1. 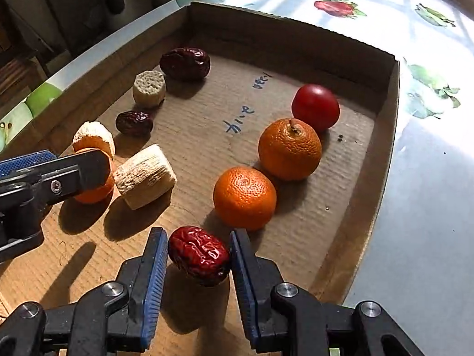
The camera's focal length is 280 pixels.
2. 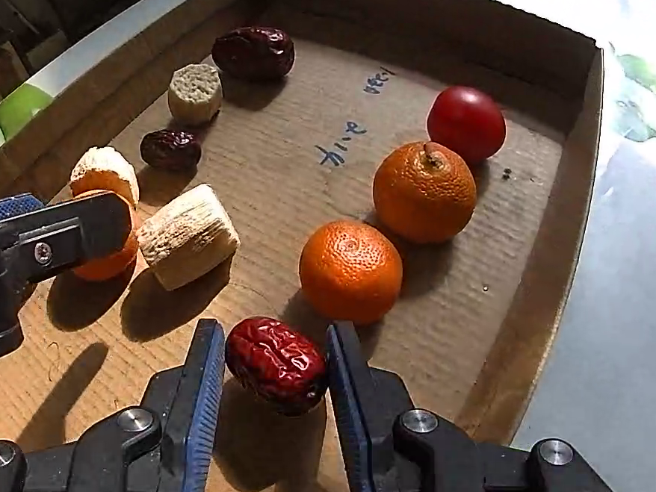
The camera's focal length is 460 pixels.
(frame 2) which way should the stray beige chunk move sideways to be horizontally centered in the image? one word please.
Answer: right
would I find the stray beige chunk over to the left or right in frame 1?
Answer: left
